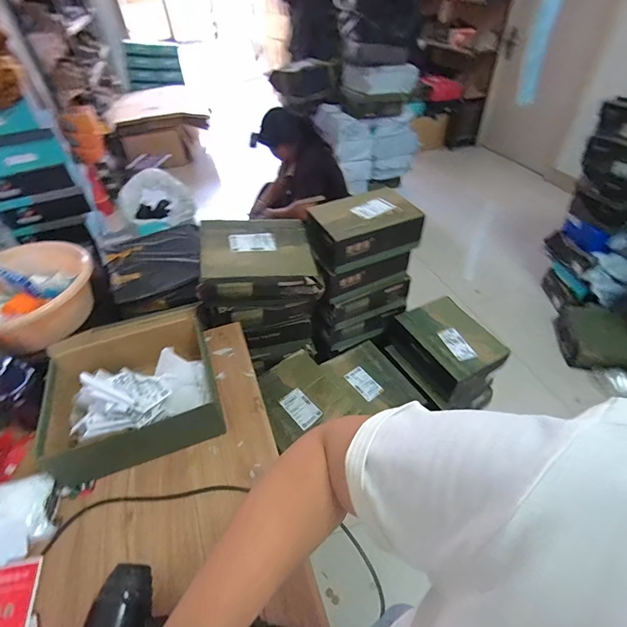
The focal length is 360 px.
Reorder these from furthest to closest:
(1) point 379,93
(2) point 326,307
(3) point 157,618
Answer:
(1) point 379,93
(2) point 326,307
(3) point 157,618

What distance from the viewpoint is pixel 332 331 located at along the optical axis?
1.314 meters

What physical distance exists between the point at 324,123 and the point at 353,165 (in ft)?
1.064

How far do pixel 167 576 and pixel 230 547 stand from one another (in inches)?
17.72

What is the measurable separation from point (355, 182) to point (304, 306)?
5.456 feet

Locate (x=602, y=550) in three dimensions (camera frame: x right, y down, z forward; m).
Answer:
(0.124, 0.101, 0.154)

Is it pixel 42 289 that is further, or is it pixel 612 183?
pixel 612 183

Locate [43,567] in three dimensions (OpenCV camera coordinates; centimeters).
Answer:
(-46.8, 44.0, 62.5)

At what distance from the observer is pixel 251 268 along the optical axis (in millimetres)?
1009

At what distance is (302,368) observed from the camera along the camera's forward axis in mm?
1192

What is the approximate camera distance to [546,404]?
5.776 ft

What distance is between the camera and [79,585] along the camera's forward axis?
2.003 feet

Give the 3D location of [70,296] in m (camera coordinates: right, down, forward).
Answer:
(-0.736, -0.050, 1.093)

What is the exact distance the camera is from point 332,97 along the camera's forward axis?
219.1cm

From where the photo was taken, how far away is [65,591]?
1.982ft

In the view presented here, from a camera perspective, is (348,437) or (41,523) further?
(41,523)

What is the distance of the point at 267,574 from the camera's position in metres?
0.284

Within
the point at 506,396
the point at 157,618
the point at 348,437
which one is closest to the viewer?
the point at 348,437

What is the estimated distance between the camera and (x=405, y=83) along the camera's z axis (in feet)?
7.013

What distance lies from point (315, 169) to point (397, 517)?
6.399 ft

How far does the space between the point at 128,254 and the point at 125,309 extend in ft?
0.788

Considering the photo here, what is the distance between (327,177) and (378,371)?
1.185 m

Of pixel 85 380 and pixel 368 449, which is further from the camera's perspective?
pixel 85 380
